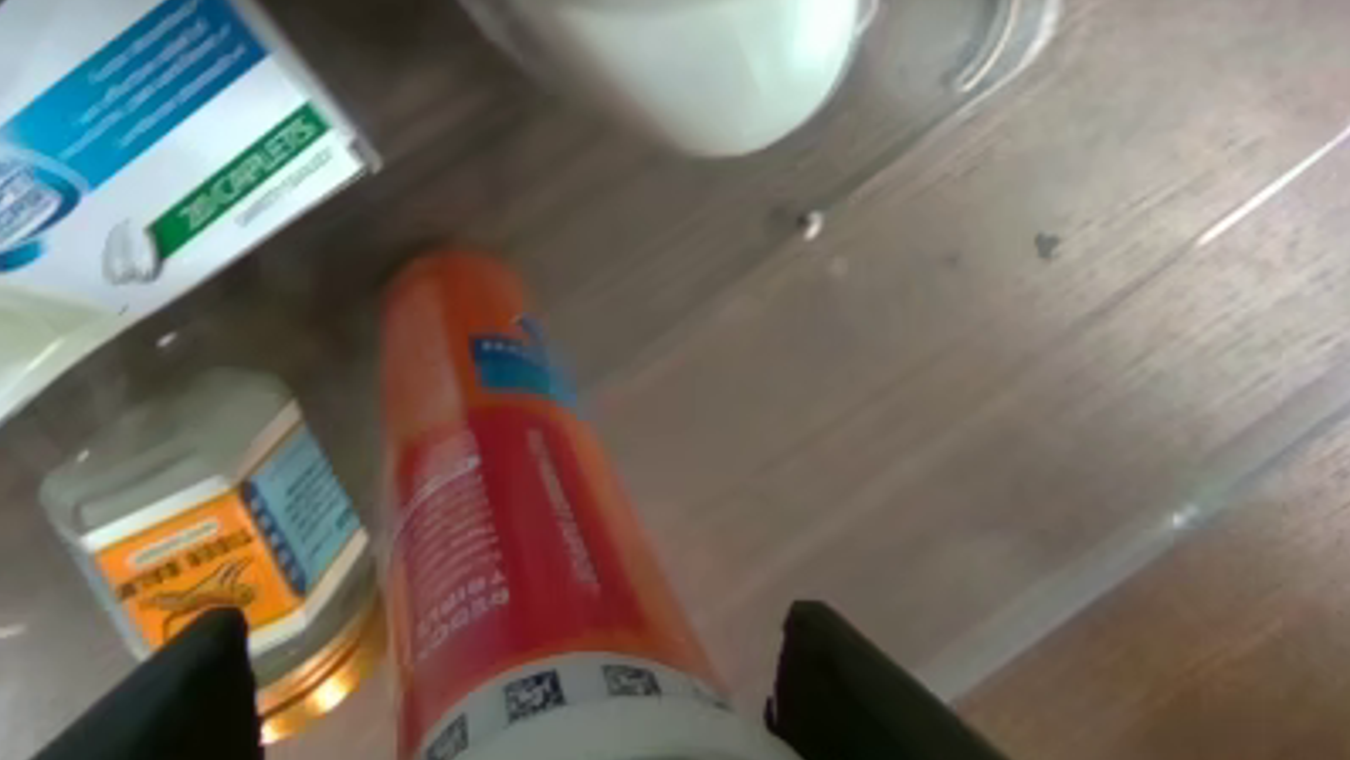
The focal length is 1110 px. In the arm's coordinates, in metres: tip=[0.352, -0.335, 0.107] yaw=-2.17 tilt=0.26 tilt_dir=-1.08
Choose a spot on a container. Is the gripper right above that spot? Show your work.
Container: at (201, 510)
Spot straight below the gripper: (445, 318)
Offset right in the image ≈ -0.038 m
Offset up in the image ≈ -0.017 m
Image right, in the arm's axes = (cos(yaw), sin(yaw)) = (cos(-2.17), sin(-2.17)) = (-0.564, -0.826)
Image up, in the arm's axes = (-sin(yaw), cos(yaw)) = (0.826, -0.564)
Move = offset right · image right + offset up · image up = -0.038 · (-0.564, -0.826) + (-0.017) · (0.826, -0.564) = (0.007, 0.041) m
New position = tip + move = (0.352, -0.335) + (0.007, 0.041) = (0.359, -0.294) m
Distance to move = √(0.007² + 0.041²) = 0.042 m
Lined up (within 0.02 m)? 0.042 ≥ 0.02, so no
